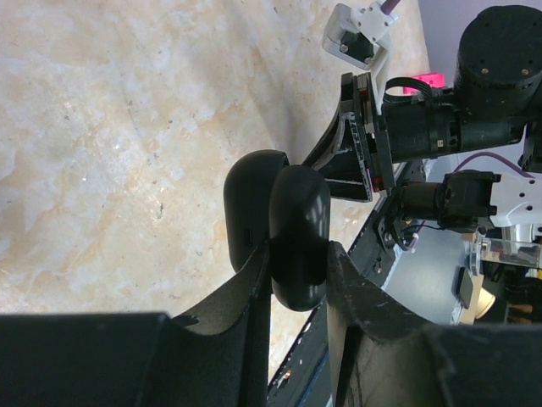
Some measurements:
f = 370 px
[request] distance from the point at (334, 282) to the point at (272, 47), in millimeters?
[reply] Estimated: 304mm.
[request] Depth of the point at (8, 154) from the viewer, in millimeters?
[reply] The point at (8, 154) sits about 210mm away.
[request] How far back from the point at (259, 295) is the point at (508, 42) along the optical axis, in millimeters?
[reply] Estimated 117mm.
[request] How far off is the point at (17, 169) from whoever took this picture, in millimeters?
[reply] 214mm, roughly.
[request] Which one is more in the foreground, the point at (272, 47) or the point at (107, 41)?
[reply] That's the point at (107, 41).
